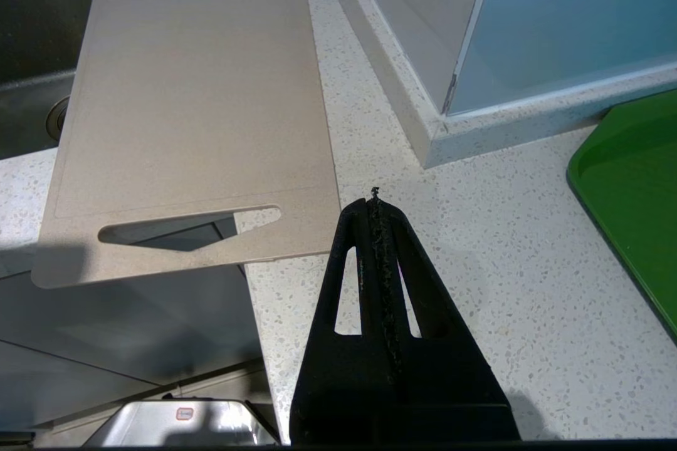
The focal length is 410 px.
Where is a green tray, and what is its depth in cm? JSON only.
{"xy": [664, 206], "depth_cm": 33.6}
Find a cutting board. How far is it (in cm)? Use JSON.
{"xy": [193, 126], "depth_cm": 38.6}
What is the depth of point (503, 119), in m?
0.33
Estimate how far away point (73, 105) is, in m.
0.40
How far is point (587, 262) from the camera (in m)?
0.32
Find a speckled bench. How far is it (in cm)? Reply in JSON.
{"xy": [494, 264], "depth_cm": 31.8}
